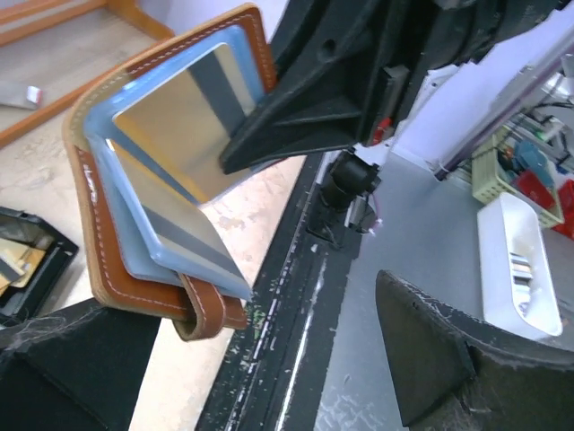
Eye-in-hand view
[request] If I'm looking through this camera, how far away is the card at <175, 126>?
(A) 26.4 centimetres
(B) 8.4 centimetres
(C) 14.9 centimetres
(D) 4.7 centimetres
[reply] (C) 14.9 centimetres
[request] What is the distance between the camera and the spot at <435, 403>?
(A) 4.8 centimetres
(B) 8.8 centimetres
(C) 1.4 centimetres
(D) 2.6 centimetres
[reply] (B) 8.8 centimetres
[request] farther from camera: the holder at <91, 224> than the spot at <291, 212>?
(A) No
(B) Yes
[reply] (A) No
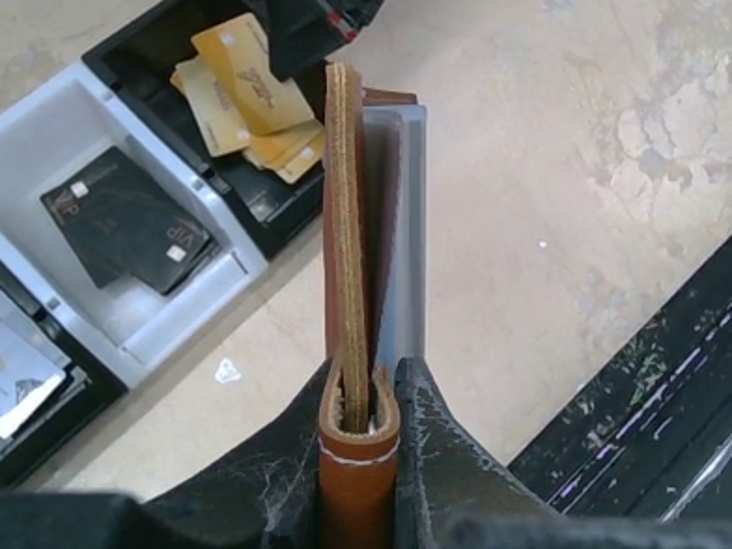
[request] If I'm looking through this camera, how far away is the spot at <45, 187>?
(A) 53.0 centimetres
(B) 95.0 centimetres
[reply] (A) 53.0 centimetres
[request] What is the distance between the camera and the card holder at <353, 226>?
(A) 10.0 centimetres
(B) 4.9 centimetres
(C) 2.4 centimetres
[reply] (A) 10.0 centimetres
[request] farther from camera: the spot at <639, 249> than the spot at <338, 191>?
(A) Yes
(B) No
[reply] (A) Yes
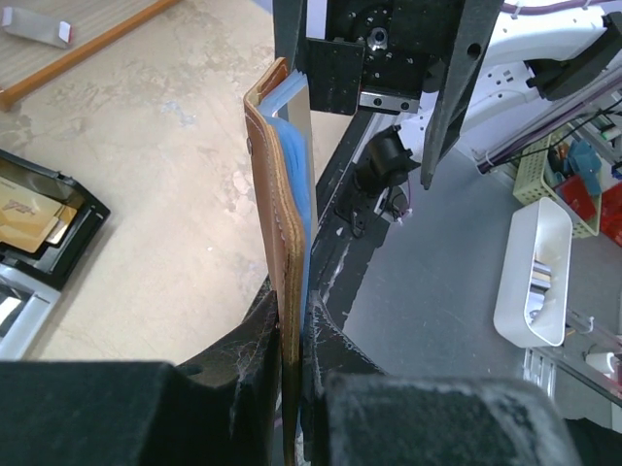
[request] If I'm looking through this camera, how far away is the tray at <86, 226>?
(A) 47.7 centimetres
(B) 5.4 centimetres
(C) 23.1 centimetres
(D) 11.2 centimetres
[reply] (A) 47.7 centimetres
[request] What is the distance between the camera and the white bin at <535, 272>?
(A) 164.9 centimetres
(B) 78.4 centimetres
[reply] (B) 78.4 centimetres
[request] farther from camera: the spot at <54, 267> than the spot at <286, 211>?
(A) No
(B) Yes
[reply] (B) Yes
